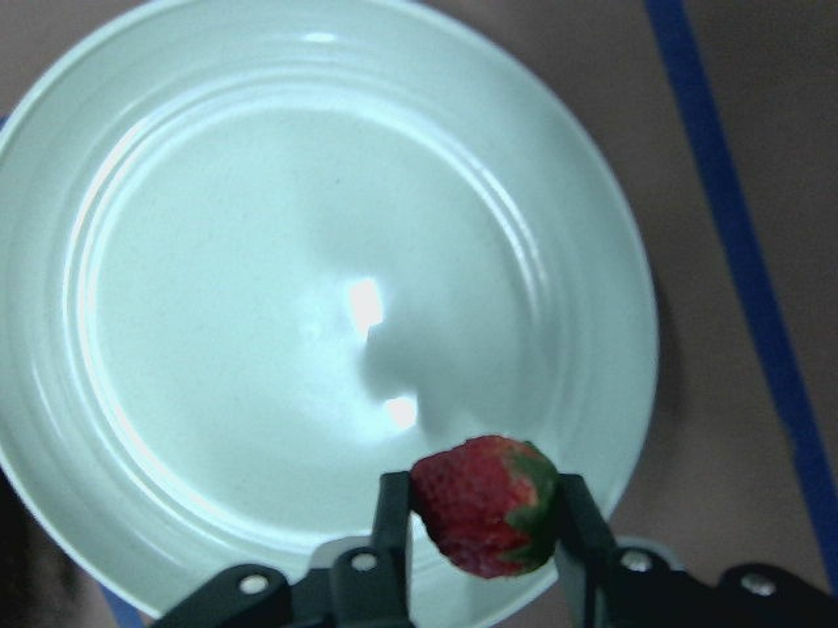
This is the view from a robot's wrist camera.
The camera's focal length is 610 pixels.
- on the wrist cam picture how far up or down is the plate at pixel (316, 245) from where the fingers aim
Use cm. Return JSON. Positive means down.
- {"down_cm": -7.6}
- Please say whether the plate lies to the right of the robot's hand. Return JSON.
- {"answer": false}
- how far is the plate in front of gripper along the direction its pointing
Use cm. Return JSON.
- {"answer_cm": 3.6}
